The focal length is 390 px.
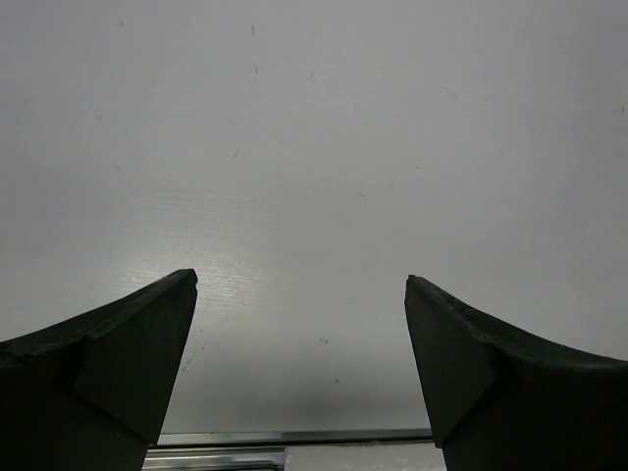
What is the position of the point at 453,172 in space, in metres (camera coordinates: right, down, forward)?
(0.164, -0.078, 0.450)

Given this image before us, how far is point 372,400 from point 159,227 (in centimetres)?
26.9

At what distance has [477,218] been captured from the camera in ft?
1.452

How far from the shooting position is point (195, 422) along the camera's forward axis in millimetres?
345

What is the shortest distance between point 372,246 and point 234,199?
15.3 cm

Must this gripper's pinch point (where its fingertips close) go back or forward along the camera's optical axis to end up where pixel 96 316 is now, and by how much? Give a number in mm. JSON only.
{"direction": "back", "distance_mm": 53}

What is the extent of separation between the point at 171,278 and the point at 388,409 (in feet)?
1.030

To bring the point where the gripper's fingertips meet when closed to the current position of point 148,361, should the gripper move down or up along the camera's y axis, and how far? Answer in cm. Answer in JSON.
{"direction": "down", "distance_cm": 1.8}

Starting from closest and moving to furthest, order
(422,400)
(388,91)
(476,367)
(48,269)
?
(476,367) → (48,269) → (422,400) → (388,91)

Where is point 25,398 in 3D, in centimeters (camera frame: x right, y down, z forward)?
(-4.8, 2.6, 6.3)

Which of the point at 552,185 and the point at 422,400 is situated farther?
the point at 552,185

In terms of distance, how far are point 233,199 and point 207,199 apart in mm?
25

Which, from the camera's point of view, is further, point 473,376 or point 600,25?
point 600,25

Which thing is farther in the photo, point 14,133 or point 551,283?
point 551,283

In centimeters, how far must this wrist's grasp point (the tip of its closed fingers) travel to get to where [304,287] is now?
24.2

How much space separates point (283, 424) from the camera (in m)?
0.358

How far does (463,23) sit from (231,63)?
1.023 ft

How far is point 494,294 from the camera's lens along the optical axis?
0.426m

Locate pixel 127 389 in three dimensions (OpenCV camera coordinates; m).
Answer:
(-0.047, 0.038, 0.097)

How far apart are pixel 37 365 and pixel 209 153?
0.358 metres

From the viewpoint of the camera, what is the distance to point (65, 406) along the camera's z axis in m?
0.073

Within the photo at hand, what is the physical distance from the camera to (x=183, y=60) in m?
0.418

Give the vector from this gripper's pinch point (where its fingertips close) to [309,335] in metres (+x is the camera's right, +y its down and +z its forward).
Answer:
(0.002, 0.078, 0.231)

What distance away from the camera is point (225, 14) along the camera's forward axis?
0.440 meters

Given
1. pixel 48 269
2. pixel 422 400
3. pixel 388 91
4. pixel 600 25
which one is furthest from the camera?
pixel 600 25

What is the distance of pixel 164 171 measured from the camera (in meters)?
0.388

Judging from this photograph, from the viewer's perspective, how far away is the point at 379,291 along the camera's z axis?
1.321ft
